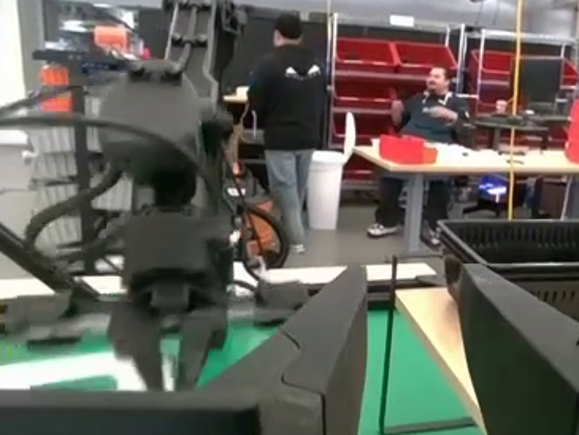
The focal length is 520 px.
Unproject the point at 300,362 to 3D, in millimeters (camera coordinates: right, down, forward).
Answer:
(2, 18, 65)

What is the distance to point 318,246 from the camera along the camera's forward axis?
10.980 ft

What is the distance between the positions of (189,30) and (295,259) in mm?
2673

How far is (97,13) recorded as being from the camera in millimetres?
4819

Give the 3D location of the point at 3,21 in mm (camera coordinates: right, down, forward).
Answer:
(-2517, -1751, 4856)

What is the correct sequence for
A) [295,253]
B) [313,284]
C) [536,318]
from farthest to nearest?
[295,253], [313,284], [536,318]

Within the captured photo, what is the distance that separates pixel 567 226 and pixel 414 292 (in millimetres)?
150

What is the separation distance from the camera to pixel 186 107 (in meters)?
0.36

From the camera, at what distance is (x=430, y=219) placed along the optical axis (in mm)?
3284

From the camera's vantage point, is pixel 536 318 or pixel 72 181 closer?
pixel 536 318

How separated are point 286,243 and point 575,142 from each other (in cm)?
171.8

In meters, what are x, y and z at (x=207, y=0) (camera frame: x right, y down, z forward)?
(-0.085, -0.228, 0.546)

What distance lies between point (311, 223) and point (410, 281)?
9.220ft

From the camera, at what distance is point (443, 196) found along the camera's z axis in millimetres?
3241

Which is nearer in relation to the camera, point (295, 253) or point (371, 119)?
point (295, 253)

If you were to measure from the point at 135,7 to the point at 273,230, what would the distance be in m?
3.08

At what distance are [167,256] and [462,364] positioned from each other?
8.12 inches

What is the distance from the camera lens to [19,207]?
12.262 ft

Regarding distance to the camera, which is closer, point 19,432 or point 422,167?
point 19,432

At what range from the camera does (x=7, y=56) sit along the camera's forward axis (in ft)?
16.17

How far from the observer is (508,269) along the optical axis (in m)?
0.33

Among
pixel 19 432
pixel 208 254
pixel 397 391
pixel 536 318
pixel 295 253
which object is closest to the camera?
pixel 19 432

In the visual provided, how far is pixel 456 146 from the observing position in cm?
289.2
